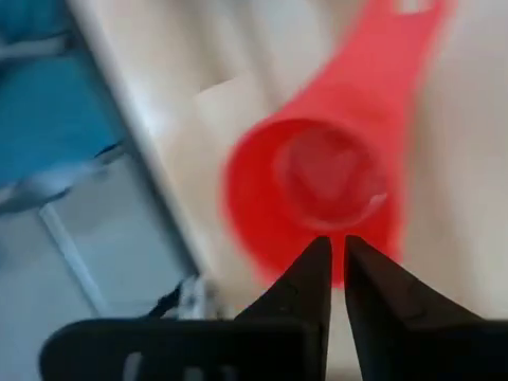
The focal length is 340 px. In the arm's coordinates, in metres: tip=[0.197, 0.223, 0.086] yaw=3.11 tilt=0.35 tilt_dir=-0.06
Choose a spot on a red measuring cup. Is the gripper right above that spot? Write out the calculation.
Red measuring cup: at (314, 180)
Where the gripper would land: (379, 176)
Gap right in the picture ~ -0.035 m
Gap up in the picture ~ -0.005 m
Picture right, in the arm's axes = (cos(yaw), sin(yaw)) = (cos(3.11), sin(3.11)) = (-1.000, 0.032)
Picture up, in the arm's axes = (-sin(yaw), cos(yaw)) = (-0.032, -1.000)
Move = gap right * picture right + gap up * picture up = -0.035 * (-1.000, 0.032) + (-0.005) * (-0.032, -1.000) = (0.035, 0.004) m
New position = tip + move = (0.197, 0.223) + (0.035, 0.004) = (0.232, 0.227) m
Distance to move = sqrt(0.035**2 + 0.004**2) = 0.035 m
Lined up (within 0.02 m)? 0.035 >= 0.02, so no
